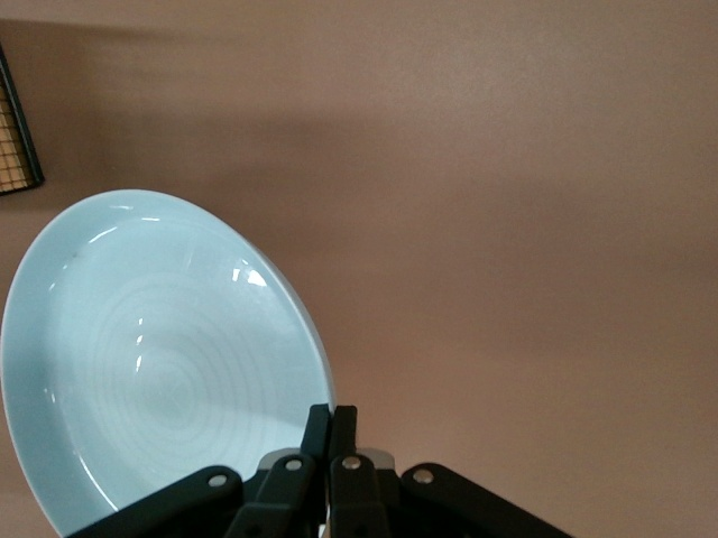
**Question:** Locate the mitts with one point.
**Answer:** mitts not visible

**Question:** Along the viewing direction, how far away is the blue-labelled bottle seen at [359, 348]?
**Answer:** no blue-labelled bottle visible

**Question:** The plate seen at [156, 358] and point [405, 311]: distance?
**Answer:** around 33.7 cm

